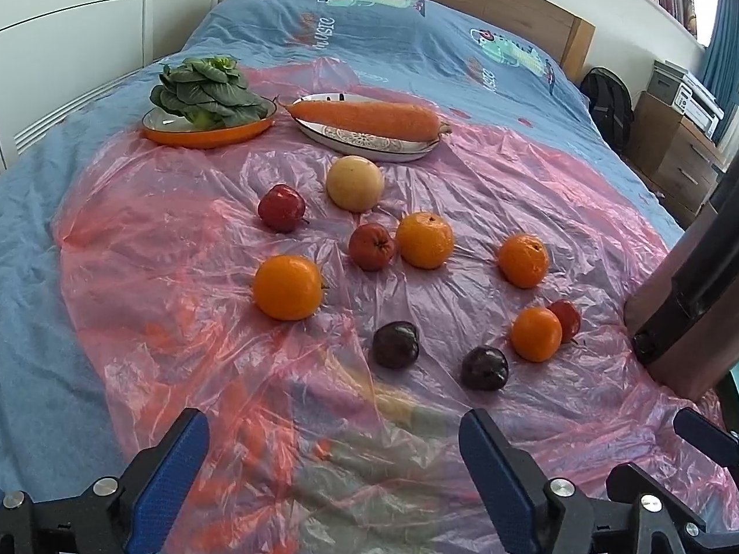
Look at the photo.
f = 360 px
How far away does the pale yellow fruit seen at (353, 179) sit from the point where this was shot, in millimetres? About 285 millimetres.
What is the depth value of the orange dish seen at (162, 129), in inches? About 14.3 inches.
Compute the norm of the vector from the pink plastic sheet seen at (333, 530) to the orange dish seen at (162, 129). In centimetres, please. About 44.7 centimetres.
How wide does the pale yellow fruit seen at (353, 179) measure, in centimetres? About 5.0 centimetres.
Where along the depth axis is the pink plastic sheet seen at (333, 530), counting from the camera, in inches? About 5.6 inches.
